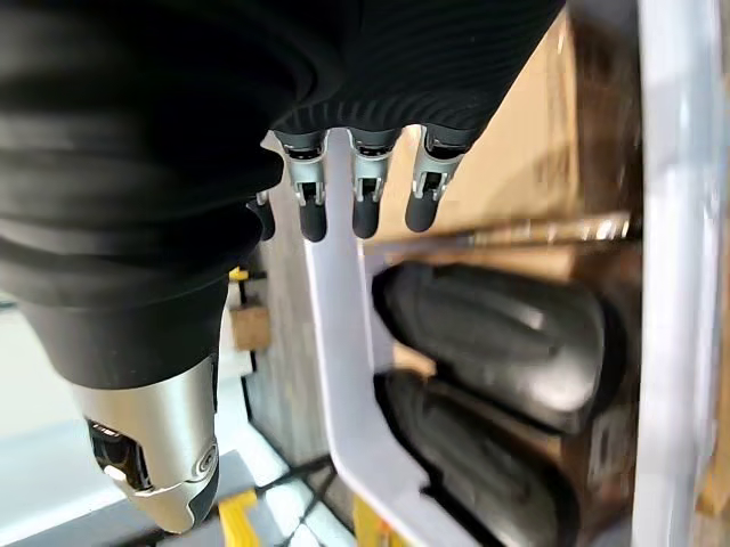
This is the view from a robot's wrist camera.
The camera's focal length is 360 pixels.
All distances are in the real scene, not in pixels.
| distance between the spot at pixel <379, 193> and the spot at pixel <659, 350> | 18.5 cm |
| distance from camera to the spot at pixel <149, 447> | 7.3 cm |
| depth reading for the spot at pixel <434, 328> | 41.0 cm |
